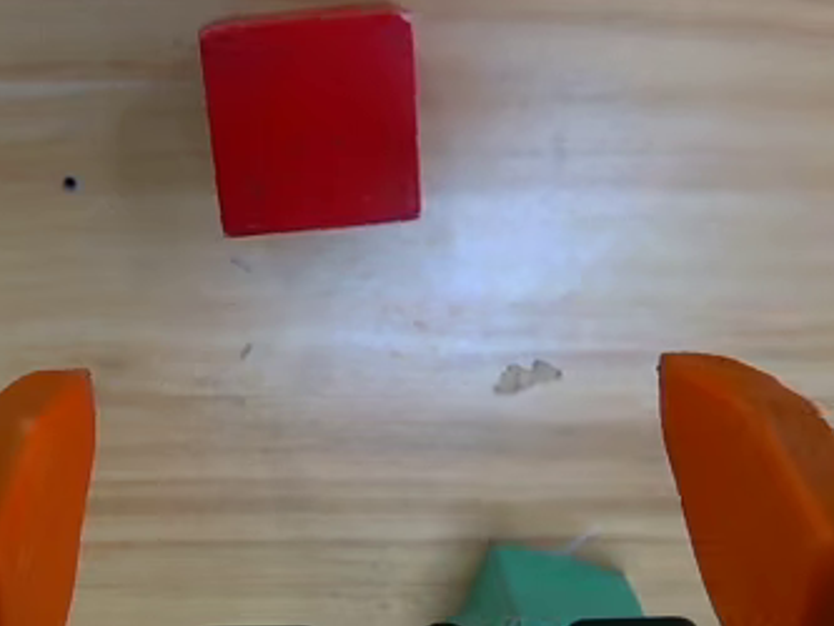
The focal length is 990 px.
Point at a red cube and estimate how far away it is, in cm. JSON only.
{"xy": [311, 91], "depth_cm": 18.6}
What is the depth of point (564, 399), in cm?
25.5
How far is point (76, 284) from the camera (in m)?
0.242
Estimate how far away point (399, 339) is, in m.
0.248
